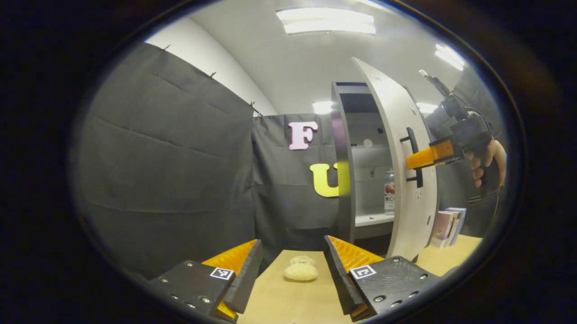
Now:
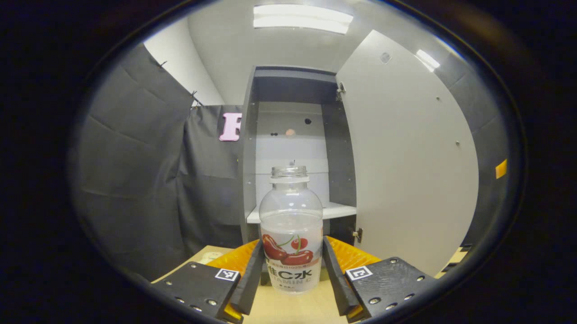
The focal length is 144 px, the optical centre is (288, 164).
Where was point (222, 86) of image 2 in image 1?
[274, 96]
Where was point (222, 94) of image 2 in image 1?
[273, 104]
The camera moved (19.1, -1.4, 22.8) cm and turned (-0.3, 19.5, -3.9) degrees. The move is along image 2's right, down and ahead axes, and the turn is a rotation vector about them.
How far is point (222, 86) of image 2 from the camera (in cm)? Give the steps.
Same point in image 1: (274, 96)
Lens distortion: too large to triangulate
Depth by eye ≈ 219.3 cm
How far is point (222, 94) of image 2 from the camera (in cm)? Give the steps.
Same point in image 1: (273, 104)
Lens distortion: too large to triangulate
Depth by eye ≈ 242.9 cm
